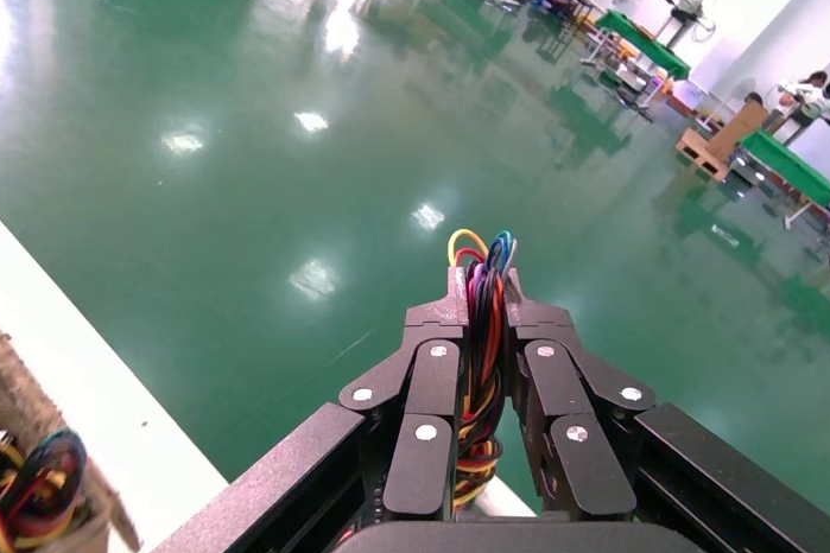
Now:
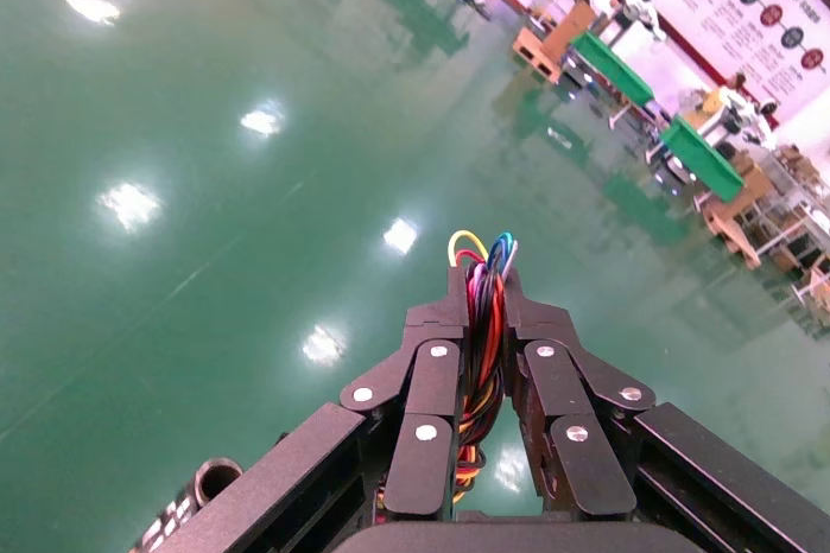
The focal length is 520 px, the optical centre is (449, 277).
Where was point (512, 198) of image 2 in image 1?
[670, 293]
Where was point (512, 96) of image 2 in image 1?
[674, 194]
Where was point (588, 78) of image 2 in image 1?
[760, 177]
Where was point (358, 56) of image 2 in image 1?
[524, 158]
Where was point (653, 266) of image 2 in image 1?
out of view
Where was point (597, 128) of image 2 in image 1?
[770, 228]
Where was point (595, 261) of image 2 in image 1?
[765, 367]
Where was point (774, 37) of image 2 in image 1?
out of view
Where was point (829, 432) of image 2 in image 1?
out of view
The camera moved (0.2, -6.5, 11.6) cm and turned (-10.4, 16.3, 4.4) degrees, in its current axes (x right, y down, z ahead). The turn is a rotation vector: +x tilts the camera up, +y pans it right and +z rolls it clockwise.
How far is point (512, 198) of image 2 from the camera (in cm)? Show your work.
Match in image 1: (670, 293)
Lens distortion: small
Without the rotation = (670, 293) rotated by (10.4, -16.3, -4.4) degrees = (509, 189)
Parallax in y = 189 - 198 = -9 px, too small to triangulate
Depth ≈ 281.8 cm
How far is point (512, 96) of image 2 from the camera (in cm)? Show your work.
Match in image 1: (674, 194)
Lens distortion: small
Without the rotation = (674, 194) rotated by (10.4, -16.3, -4.4) degrees = (510, 92)
Parallax in y = 92 - 96 = -4 px, too small to triangulate
Depth ≈ 385.7 cm
